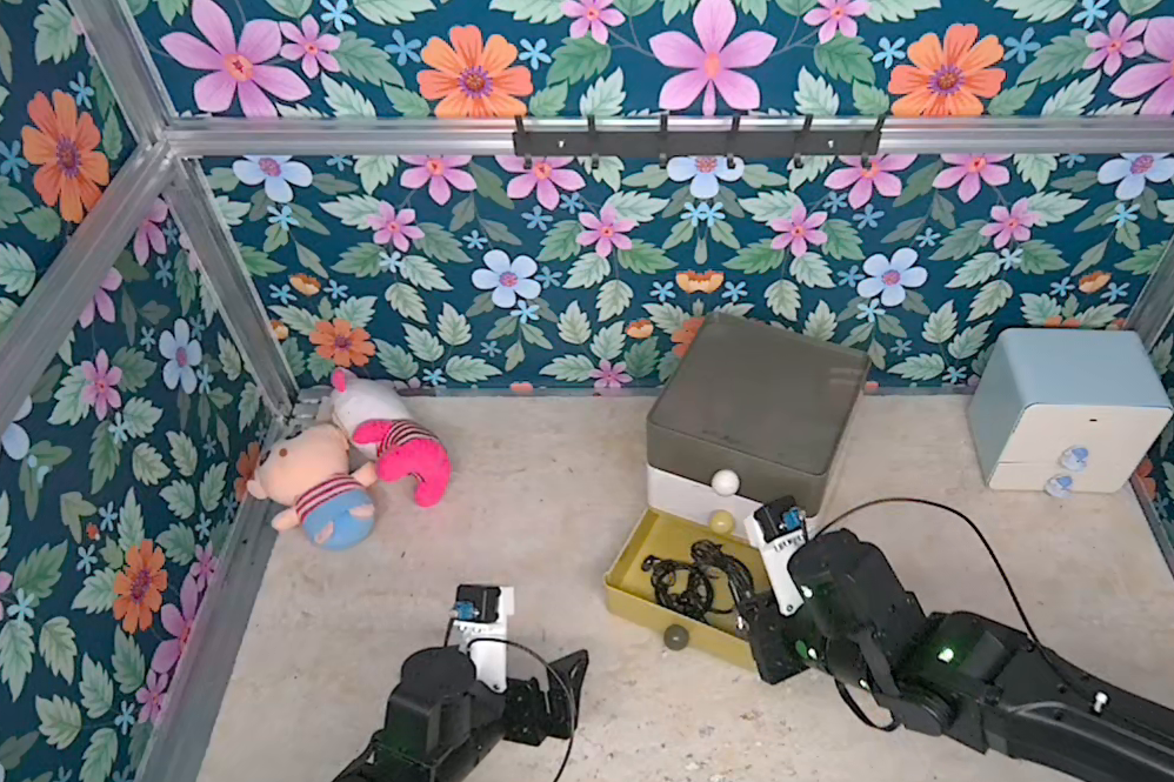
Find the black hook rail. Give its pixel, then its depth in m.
(733, 144), 0.939 m
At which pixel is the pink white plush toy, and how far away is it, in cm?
(379, 421), 105.8 cm
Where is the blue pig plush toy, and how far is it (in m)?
(306, 466), 1.053 m
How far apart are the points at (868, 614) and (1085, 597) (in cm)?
55.4
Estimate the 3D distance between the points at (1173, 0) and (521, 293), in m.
0.782
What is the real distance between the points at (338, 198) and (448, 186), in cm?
13.4
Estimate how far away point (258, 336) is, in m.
1.158
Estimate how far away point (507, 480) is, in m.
1.135
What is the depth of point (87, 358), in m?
0.871
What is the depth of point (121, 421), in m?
0.922
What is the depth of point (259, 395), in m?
1.227
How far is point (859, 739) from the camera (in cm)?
90.5
